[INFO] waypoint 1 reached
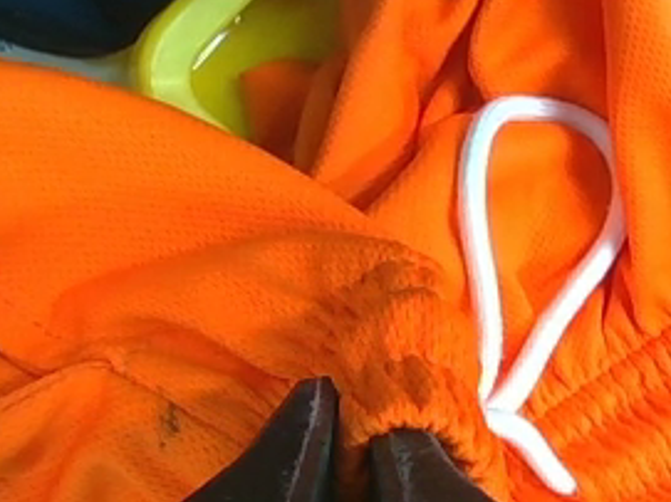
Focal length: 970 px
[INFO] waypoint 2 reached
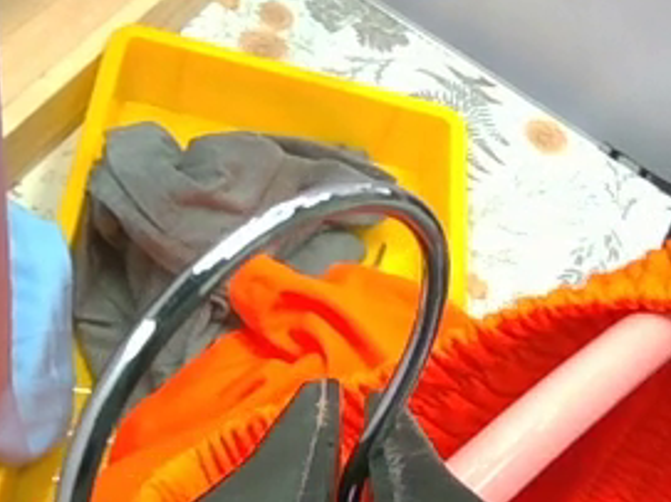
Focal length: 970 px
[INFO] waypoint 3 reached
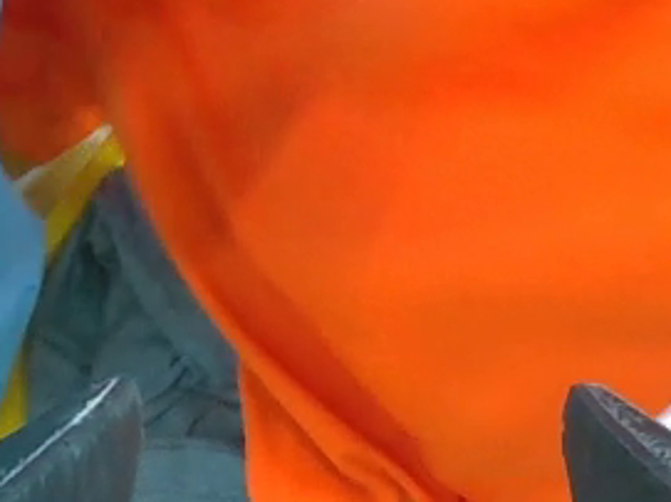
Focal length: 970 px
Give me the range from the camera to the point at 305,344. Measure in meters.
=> 0.352
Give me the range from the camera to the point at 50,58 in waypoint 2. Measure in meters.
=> 0.689
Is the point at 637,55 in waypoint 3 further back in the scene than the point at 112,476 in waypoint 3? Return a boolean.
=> true
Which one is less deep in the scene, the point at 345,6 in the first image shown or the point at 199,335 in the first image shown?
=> point at 199,335 in the first image shown
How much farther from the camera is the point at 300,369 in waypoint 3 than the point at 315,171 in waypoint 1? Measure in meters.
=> 0.139
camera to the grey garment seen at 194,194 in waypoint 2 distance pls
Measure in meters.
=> 0.539
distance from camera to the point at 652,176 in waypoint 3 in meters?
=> 0.241
